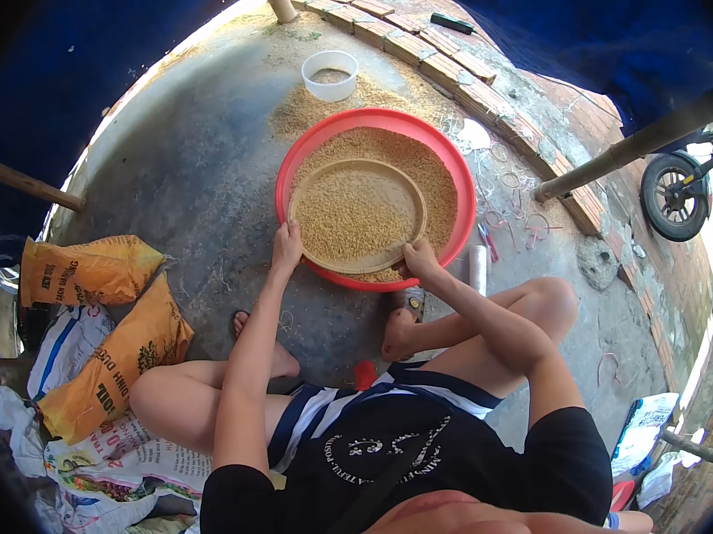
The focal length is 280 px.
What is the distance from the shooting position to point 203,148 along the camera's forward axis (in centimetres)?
76.5

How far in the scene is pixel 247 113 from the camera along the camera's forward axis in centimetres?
78.3

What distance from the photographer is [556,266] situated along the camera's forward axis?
70.7cm

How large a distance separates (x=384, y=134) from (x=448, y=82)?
36.0cm

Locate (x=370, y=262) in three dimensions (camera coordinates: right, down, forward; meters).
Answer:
(0.026, -0.008, 0.490)

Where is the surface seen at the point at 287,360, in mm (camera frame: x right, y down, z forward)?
(-168, 224, 617)

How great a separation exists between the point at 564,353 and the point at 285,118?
1.179m

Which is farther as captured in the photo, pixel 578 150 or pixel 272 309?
pixel 578 150

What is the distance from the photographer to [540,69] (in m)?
0.346

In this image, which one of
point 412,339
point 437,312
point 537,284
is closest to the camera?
point 537,284

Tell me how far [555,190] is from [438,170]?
14.72 inches

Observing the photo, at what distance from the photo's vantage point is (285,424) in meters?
0.378

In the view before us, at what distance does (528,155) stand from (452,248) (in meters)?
0.504

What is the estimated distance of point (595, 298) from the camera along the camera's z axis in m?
0.686

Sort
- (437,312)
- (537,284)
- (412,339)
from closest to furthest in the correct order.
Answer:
(537,284) → (412,339) → (437,312)

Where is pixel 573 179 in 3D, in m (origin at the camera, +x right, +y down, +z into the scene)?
(0.569, -0.232, 0.527)

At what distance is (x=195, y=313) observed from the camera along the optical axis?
2.261 feet

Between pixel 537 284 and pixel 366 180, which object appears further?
pixel 366 180

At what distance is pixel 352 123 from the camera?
66.4 cm

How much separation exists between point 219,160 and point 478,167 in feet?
2.684

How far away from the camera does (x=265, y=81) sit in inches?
31.60

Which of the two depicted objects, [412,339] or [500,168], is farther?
[500,168]

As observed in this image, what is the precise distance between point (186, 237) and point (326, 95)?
2.049 ft
